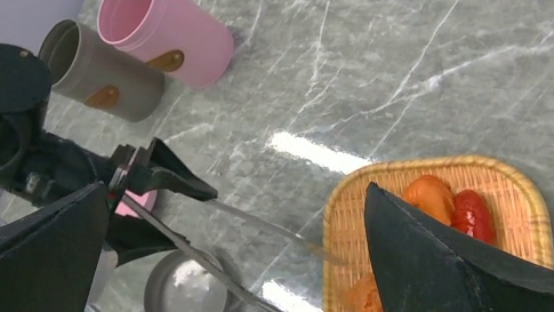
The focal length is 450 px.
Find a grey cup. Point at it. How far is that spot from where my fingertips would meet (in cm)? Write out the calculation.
Where the fingertips would meet: at (233, 195), depth: about 14.9 cm
Grey cup: at (93, 73), depth: about 60.3 cm
Forward = object depth - fingertip depth = 60.3 - 14.9 = 45.4 cm
Right of the fingertips: about -20.5 cm
Down from the fingertips: about -10.6 cm
Straight-line distance = sqrt(forward^2 + right^2 + down^2) = sqrt(45.4^2 + (-20.5)^2 + (-10.6)^2) = 50.9 cm
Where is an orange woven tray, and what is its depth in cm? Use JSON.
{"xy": [516, 204], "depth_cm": 38.0}
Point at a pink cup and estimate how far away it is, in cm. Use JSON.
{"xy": [147, 18], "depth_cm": 52.0}
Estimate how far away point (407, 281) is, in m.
0.108
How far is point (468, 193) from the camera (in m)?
0.393
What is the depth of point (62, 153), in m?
0.346
